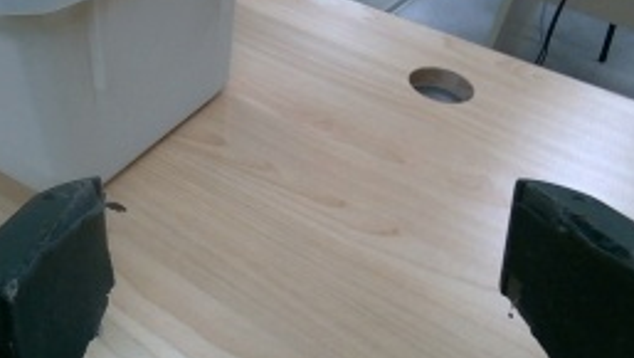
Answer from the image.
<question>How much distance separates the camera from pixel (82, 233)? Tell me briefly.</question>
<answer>Roughly 8.0 cm from the viewpoint.</answer>
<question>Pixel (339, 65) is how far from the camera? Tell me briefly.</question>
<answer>About 41.9 cm.</answer>
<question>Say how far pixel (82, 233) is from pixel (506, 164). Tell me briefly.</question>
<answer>Just about 31.9 cm.</answer>
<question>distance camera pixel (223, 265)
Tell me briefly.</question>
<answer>Around 26.2 cm.</answer>
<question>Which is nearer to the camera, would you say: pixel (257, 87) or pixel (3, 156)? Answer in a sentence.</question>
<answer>Pixel (3, 156) sits closer.</answer>
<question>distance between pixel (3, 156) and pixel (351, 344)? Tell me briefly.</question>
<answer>Estimated: 19.7 cm.</answer>
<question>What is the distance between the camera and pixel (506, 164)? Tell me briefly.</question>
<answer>Roughly 35.8 cm.</answer>
